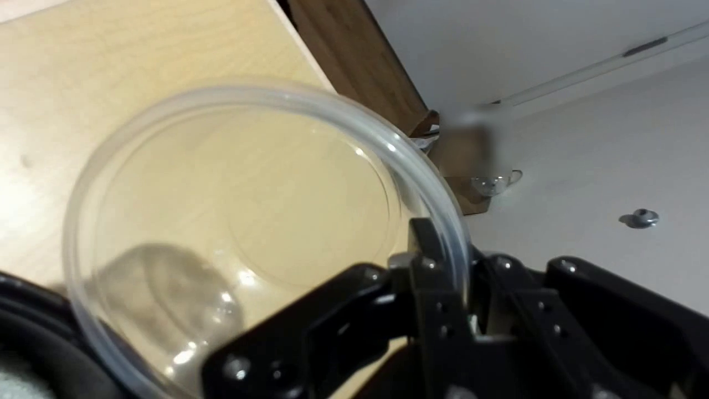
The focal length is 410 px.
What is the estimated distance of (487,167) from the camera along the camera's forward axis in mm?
1543

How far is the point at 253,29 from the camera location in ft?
1.421

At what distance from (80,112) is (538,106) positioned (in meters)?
2.383

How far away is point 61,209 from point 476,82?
2.412m

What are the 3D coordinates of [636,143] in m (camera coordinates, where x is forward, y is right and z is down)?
(1.518, 1.040, -0.210)

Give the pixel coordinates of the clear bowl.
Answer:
(266, 221)

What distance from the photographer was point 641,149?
1.467 m

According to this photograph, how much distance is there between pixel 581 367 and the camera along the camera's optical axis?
0.260ft

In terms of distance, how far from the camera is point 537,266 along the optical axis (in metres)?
1.210

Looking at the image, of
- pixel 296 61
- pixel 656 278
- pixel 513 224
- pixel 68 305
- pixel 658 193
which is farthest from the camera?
pixel 513 224

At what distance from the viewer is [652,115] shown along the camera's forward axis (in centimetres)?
163.7

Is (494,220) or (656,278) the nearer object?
(656,278)

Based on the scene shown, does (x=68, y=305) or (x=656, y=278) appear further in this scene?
(x=656, y=278)

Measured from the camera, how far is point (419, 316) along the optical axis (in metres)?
0.098

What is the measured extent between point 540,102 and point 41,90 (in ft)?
7.893

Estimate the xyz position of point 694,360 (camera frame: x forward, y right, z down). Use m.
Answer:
(0.088, 0.073, 0.035)

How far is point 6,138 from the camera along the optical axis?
26.7cm

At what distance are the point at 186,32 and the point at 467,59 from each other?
218.8 cm
